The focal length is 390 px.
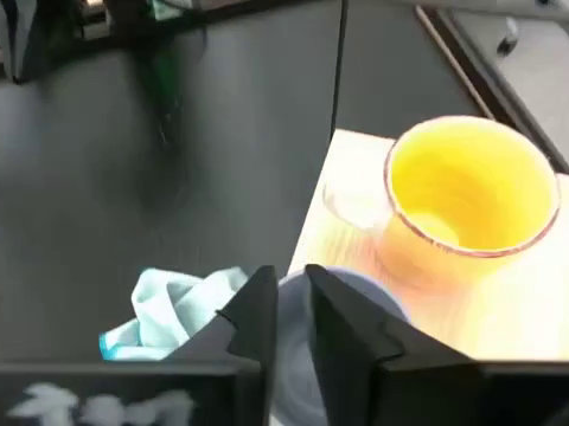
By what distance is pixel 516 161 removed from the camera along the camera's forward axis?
223 millimetres

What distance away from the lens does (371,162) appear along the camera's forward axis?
342mm

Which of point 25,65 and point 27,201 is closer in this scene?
point 25,65

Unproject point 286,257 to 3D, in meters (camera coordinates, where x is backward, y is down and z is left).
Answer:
(-0.348, 0.040, -0.001)

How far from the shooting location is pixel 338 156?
0.35 meters

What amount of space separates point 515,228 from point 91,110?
1.385ft

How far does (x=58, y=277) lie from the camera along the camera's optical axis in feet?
1.13

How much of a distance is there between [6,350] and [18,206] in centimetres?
14.6

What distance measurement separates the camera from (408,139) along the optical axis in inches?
8.96

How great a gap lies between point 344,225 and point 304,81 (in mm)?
196

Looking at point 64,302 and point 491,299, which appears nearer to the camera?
point 491,299

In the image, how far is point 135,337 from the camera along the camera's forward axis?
0.31 m

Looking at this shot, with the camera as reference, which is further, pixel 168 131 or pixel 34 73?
pixel 168 131

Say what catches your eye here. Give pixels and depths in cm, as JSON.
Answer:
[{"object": "orange mug", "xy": [470, 195], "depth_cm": 26.3}]

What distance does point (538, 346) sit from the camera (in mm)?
268

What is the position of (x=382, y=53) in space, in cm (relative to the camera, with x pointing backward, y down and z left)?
(-44.2, -18.0, -10.9)

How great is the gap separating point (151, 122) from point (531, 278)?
37.8 centimetres

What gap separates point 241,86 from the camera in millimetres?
430
